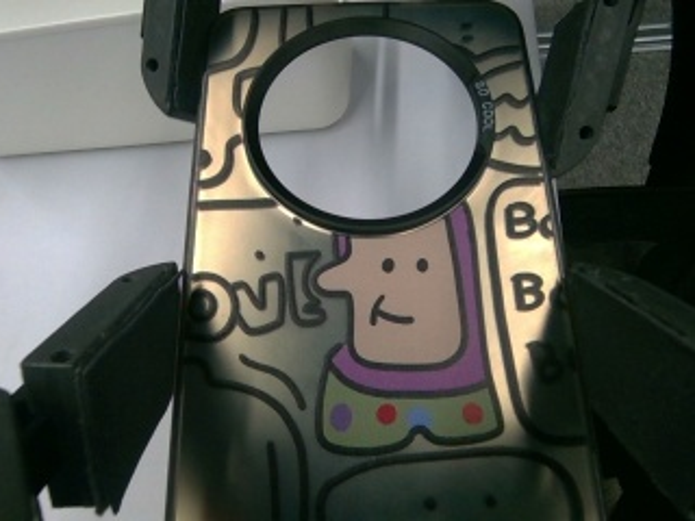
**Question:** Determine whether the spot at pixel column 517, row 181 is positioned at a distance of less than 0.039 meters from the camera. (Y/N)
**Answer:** N.

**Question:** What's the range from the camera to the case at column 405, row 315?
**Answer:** 0.087 meters.

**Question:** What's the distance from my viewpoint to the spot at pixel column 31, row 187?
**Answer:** 0.299 meters.

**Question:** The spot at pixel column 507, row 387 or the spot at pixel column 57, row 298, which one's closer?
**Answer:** The spot at pixel column 507, row 387.

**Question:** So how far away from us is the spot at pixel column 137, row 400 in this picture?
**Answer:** 0.072 meters.

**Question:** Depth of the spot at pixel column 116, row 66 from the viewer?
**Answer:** 0.235 meters.

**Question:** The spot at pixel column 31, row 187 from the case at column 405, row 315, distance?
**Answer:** 0.310 meters.

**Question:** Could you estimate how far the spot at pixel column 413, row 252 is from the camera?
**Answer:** 0.090 meters.

